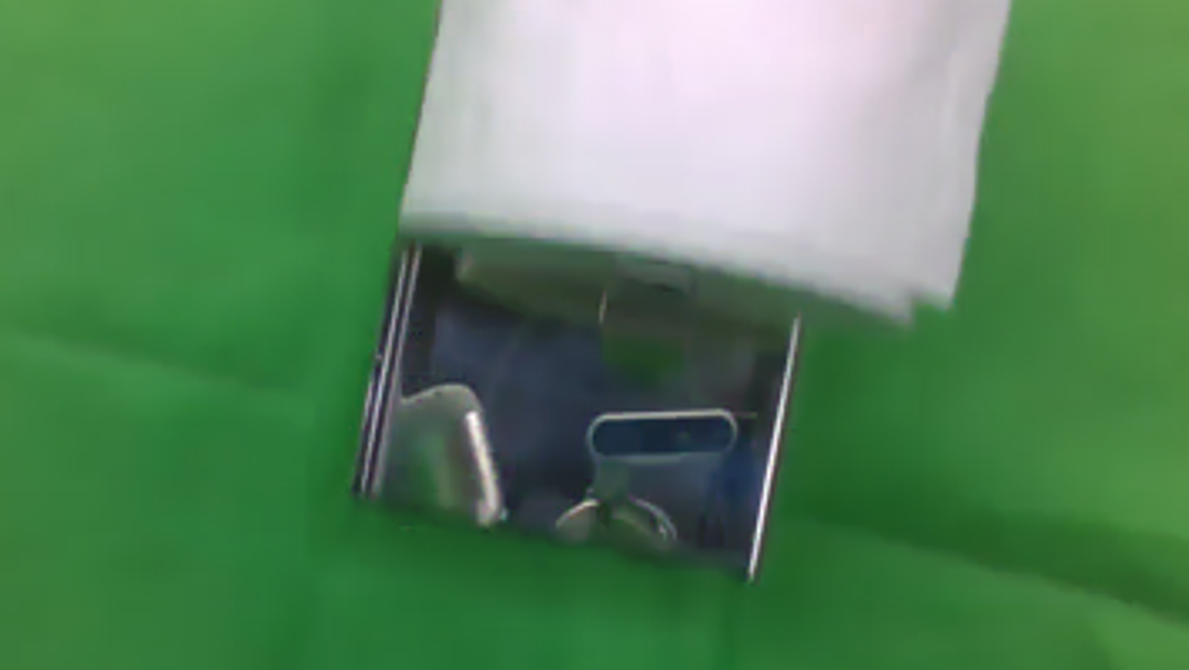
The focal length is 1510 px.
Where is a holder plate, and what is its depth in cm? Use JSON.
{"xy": [577, 437], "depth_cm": 35.8}
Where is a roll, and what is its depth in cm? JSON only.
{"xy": [728, 18], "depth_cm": 25.7}
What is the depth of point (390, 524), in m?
0.363
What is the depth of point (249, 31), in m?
0.366
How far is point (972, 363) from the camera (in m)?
0.364
